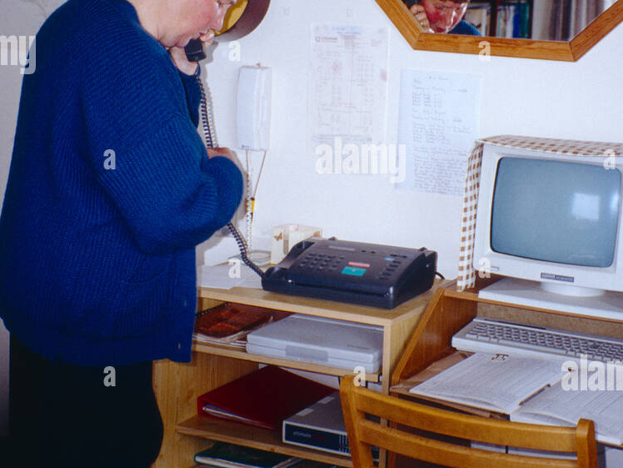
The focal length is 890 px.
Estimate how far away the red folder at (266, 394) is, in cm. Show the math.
Opposite edges: (197, 411), (334, 390)
Physical size ~ 36.7 cm
Size in the image = sqrt((334 - 197)**2 + (411 - 390)**2) = 139 px
Depth = focal length * physical size / size in the image = 890 * 36.7 / 139 = 235.0 cm
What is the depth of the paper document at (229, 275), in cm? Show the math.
Opposite edges: (197, 279), (260, 278)
Physical size ~ 16.5 cm
Size in the image = sqrt((260 - 197)**2 + (279 - 278)**2) = 63 px
Depth = focal length * physical size / size in the image = 890 * 16.5 / 63 = 233.1 cm
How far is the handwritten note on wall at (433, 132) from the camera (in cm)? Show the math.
Opposite edges: (441, 71), (433, 193)
Physical size ~ 33.5 cm
Size in the image = sqrt((441 - 433)**2 + (193 - 71)**2) = 122 px
Depth = focal length * physical size / size in the image = 890 * 33.5 / 122 = 244.4 cm
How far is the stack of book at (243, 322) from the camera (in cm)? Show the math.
Opposite edges: (200, 312), (277, 319)
Physical size ~ 19.7 cm
Size in the image = sqrt((277 - 200)**2 + (319 - 312)**2) = 77 px
Depth = focal length * physical size / size in the image = 890 * 19.7 / 77 = 227.7 cm
